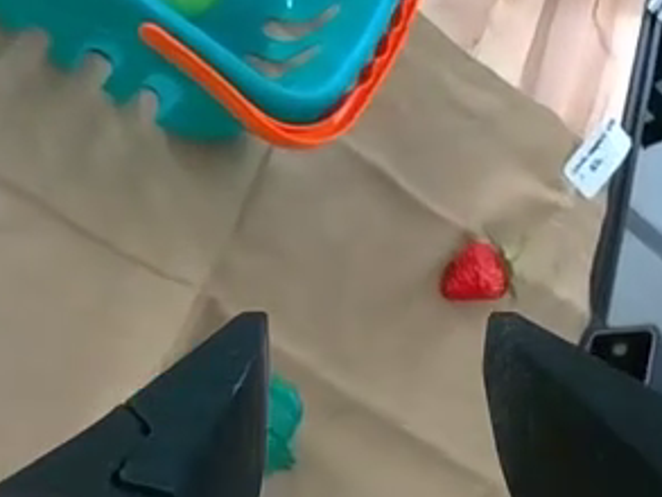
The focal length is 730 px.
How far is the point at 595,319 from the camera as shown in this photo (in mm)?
456

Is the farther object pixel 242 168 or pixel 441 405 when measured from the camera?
pixel 441 405

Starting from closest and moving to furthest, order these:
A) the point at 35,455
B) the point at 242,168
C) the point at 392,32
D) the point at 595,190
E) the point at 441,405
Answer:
the point at 35,455
the point at 392,32
the point at 242,168
the point at 441,405
the point at 595,190

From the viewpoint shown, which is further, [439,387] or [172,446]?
[439,387]

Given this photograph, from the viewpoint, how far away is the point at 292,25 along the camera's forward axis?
0.37 meters

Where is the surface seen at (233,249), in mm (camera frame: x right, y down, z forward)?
(-45, 0, 340)

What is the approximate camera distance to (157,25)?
23.5 cm

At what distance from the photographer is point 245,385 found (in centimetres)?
8.3

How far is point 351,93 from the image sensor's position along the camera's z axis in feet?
0.95

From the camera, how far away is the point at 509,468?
97 mm

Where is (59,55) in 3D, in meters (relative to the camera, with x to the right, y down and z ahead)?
(-0.115, -0.082, 0.306)

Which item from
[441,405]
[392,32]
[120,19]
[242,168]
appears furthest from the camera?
[441,405]

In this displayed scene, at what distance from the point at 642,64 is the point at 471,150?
0.22 metres

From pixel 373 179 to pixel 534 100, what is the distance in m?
0.15

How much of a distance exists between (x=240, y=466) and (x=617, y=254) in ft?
1.49

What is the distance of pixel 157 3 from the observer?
0.23 m

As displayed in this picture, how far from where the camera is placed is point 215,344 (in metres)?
0.09

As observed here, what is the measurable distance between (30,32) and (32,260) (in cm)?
10.1

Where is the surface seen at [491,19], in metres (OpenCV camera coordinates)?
(0.106, -0.152, 0.481)

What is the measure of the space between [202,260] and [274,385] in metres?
0.07

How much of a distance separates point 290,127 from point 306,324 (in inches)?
4.62

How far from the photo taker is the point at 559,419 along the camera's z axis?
0.267 feet

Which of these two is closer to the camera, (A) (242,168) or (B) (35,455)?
(B) (35,455)
